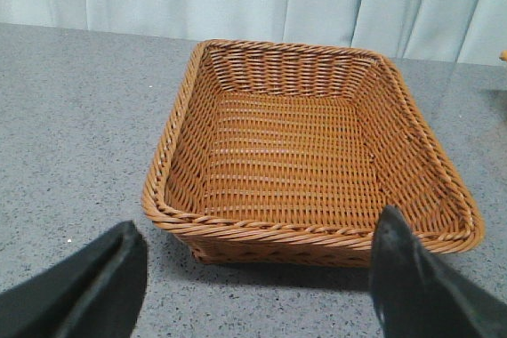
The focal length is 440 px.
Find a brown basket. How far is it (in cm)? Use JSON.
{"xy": [290, 141], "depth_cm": 48.1}
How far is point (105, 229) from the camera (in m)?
0.363
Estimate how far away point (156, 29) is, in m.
0.736
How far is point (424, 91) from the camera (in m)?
0.659
